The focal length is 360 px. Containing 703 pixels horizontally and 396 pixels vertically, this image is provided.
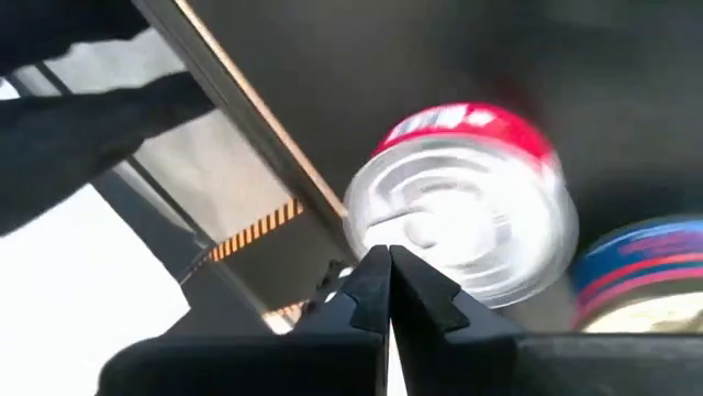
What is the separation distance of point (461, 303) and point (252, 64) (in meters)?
0.15

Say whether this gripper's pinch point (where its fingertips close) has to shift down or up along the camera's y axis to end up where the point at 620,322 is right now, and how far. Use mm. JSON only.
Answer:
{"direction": "down", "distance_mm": 27}

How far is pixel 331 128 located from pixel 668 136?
0.445ft

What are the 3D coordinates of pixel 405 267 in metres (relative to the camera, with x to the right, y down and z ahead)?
(0.012, 0.017, 0.086)

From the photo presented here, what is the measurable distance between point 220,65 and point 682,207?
213 millimetres

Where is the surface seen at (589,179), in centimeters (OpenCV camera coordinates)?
(9.6, -0.8, 14.7)

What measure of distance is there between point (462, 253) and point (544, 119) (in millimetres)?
62

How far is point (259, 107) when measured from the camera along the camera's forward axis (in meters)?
0.18

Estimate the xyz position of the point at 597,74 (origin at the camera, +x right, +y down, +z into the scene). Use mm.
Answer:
(85, -44, 125)

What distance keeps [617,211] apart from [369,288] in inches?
5.17

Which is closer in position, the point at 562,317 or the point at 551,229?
the point at 551,229

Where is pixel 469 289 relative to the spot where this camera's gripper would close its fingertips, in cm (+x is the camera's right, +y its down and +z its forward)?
(3.6, 1.9, 3.8)

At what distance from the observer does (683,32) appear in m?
0.11

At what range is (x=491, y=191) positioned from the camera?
0.411 feet

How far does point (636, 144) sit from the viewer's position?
0.13 m

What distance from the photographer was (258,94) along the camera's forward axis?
0.18 metres

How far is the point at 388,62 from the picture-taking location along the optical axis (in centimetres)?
14.9

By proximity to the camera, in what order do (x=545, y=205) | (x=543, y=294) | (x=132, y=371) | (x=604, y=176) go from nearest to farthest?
(x=132, y=371) → (x=545, y=205) → (x=604, y=176) → (x=543, y=294)

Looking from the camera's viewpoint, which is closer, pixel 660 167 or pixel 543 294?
pixel 660 167

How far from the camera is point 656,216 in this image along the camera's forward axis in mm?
144

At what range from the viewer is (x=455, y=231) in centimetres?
13.9

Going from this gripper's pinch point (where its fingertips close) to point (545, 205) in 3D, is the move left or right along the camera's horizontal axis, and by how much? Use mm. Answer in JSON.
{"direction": "right", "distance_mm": 54}

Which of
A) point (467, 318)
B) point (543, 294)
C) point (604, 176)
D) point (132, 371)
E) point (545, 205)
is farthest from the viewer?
point (543, 294)

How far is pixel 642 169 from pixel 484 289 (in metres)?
0.08

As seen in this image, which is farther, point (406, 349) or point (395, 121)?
point (395, 121)

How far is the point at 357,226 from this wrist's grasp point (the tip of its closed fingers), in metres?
0.05

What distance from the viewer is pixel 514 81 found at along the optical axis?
0.446 ft
